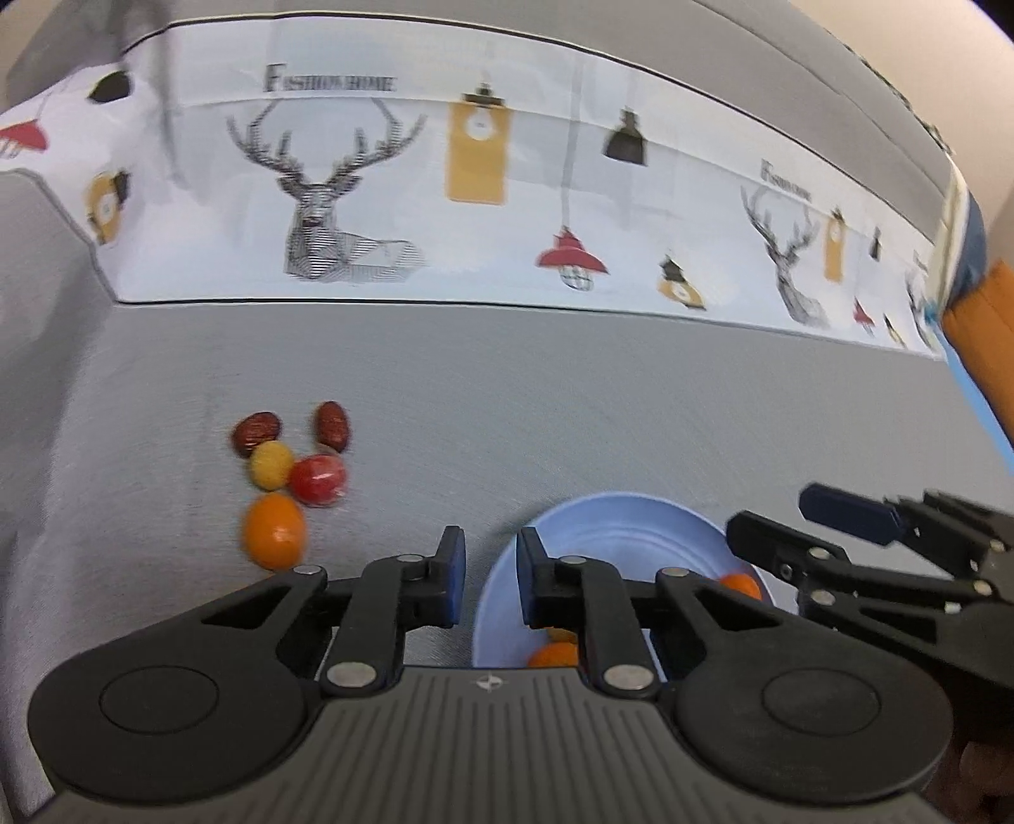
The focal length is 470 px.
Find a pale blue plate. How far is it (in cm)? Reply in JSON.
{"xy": [642, 533], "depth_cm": 28.3}
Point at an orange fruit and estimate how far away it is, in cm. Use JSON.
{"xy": [272, 525], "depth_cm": 21.2}
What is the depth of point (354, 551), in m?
0.244
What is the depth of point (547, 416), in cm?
33.7
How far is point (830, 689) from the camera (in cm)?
4.8
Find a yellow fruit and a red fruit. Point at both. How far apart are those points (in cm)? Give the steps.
Yellow fruit: pixel (272, 459), depth: about 24.1 cm
Red fruit: pixel (318, 479), depth: about 23.7 cm
Offset in the image plane: about 3.1 cm
Depth offset = 24.1 - 23.7 = 0.4 cm
Straight-line distance = sqrt(offset in the image plane^2 + depth offset^2) = sqrt(3.1^2 + 0.4^2) = 3.1 cm
